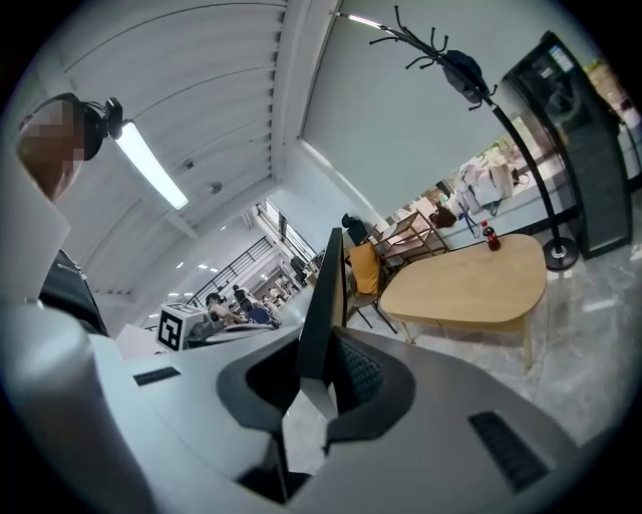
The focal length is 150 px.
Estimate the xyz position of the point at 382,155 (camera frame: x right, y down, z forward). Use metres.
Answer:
(0.673, -1.103, 1.439)

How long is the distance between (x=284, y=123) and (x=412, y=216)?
6.998 feet

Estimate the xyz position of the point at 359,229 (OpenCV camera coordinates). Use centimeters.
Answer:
(52.7, -35.4, 206.7)

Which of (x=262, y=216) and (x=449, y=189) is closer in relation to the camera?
(x=449, y=189)

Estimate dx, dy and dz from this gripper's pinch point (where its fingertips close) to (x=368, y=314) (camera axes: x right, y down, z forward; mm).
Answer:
(615, 726, 1744)

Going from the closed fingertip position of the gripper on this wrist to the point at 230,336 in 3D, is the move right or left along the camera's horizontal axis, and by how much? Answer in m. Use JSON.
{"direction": "left", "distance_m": 0.125}

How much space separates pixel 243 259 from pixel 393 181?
12.245 feet

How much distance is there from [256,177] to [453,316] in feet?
10.899

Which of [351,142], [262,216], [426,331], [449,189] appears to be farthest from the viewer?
[262,216]

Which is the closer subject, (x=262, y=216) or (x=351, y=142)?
(x=351, y=142)

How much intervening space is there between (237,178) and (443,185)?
293.6cm

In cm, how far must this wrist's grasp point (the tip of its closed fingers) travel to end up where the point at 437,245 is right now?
182.5

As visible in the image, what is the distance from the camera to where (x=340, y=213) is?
7.772ft

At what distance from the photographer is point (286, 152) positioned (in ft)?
7.345

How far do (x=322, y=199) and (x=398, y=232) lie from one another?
59.09 inches

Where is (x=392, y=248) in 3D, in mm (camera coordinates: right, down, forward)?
(910, -81, 1843)

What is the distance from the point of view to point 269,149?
225.5cm

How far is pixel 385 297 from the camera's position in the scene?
1064mm

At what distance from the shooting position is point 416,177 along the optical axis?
4.386 feet

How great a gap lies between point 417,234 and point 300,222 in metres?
2.872

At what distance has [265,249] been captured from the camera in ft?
12.995

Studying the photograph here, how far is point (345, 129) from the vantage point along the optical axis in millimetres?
1494

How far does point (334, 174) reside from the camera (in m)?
2.061

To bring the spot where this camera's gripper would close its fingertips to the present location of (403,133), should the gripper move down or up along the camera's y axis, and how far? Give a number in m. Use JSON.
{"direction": "up", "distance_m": 1.214}

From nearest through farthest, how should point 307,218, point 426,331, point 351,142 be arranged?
point 426,331, point 351,142, point 307,218

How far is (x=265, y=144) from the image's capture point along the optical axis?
82.34 inches

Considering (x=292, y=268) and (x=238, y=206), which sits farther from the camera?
(x=292, y=268)
